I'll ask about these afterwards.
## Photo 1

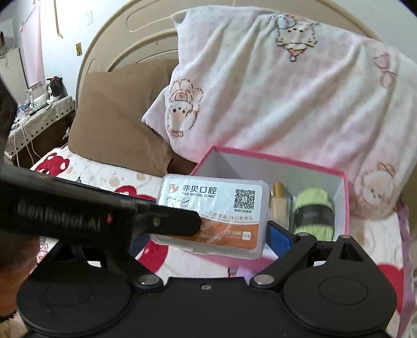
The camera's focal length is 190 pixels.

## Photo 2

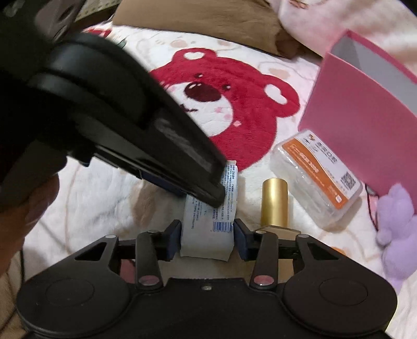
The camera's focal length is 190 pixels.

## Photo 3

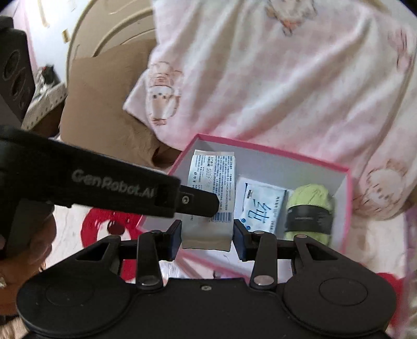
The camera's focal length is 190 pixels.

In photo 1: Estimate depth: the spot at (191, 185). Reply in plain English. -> I'd say 5.6 inches.
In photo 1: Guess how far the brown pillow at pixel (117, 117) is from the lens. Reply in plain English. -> Estimated at 21.1 inches.
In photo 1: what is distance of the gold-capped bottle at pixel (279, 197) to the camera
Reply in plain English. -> Estimated at 14.3 inches.
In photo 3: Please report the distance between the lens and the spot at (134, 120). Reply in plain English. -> It's about 17.4 inches away.
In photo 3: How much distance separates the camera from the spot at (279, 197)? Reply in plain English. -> The spot at (279, 197) sits about 13.8 inches away.
